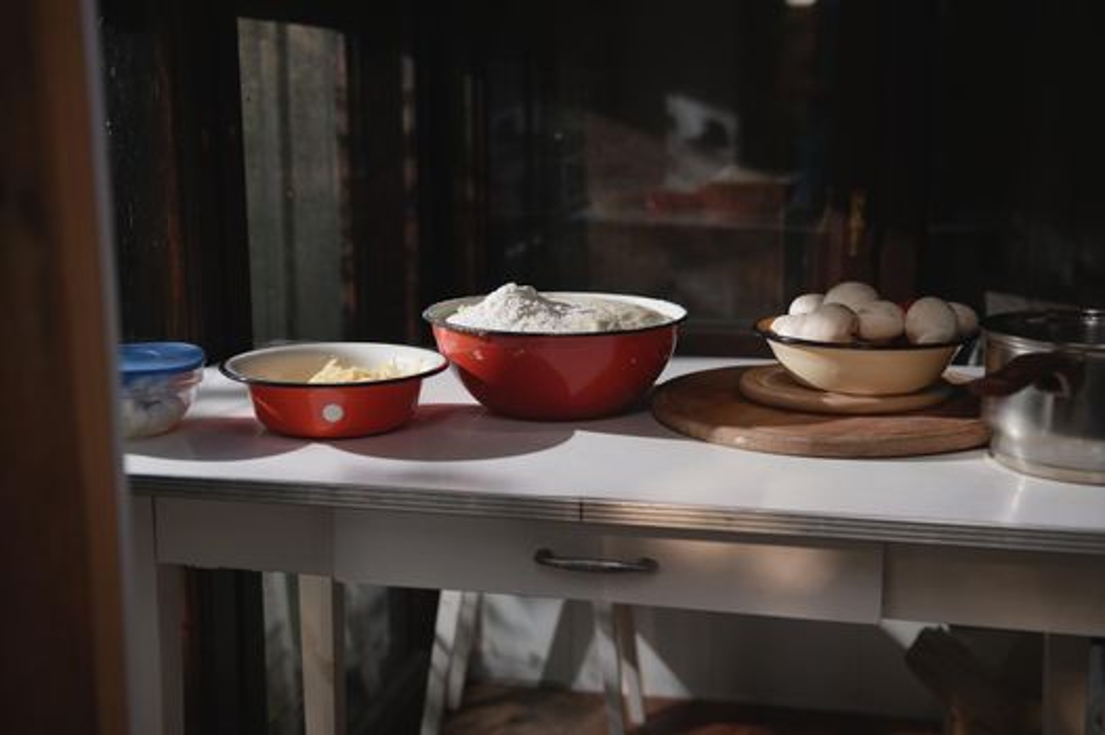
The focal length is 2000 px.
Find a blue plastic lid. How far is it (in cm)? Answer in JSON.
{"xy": [158, 358], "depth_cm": 198.8}
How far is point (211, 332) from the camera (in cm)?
225.4
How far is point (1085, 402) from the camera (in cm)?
178.0
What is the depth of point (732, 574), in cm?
180.4
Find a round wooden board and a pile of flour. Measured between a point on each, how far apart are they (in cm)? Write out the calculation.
Round wooden board: at (811, 431), depth ~ 192.9 cm
Pile of flour: at (551, 313), depth ~ 201.9 cm
Gap across the image ~ 27.7 cm
Depth gap = 201.9 - 192.9 = 9.0 cm
Distance = sqrt(gap across the image**2 + depth gap**2) = sqrt(27.7**2 + 9.0**2) = 29.1 cm
